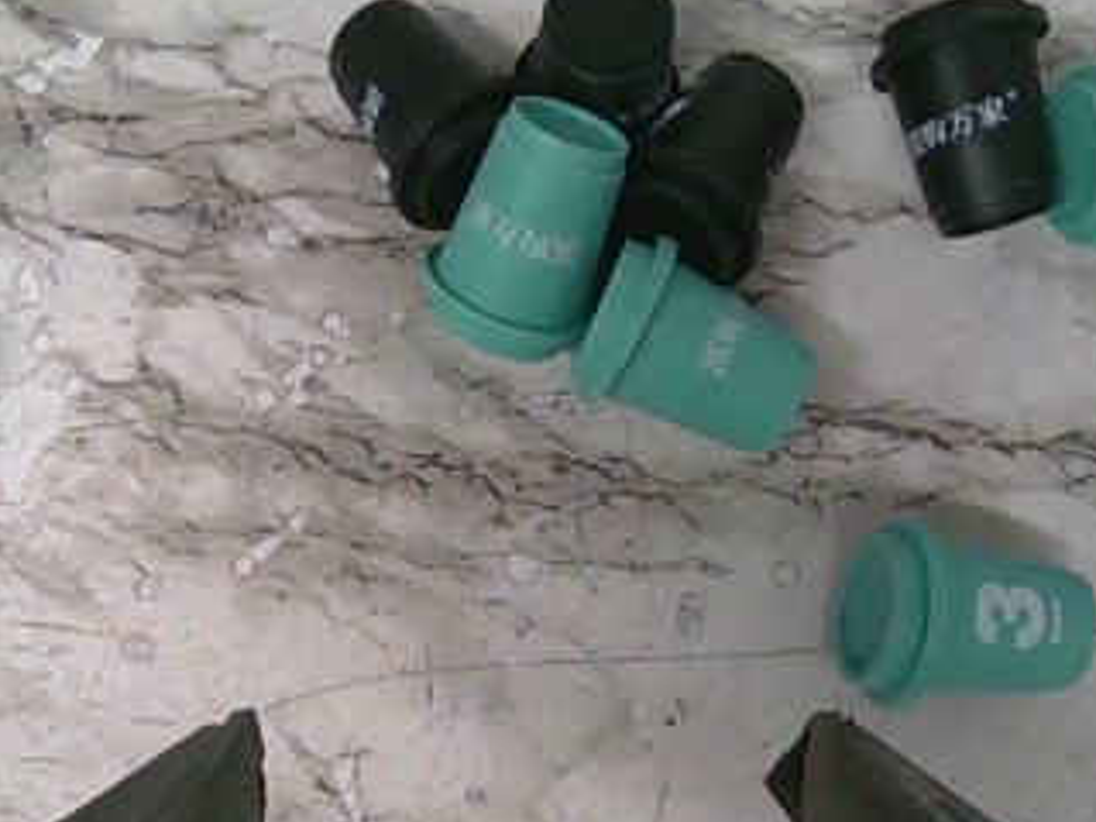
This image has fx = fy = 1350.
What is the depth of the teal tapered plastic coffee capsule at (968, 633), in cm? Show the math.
Real size: about 4.9 cm
Edges: (840, 592), (1088, 673)
Size in the image = sqrt((1088 - 840)^2 + (673 - 592)^2) = 261 px
Distance from the camera = focal length * real size / size in the image = 1350 * 4.9 / 261 = 25.3 cm
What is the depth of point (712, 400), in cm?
26.2
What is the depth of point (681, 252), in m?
0.269
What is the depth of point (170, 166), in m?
0.295
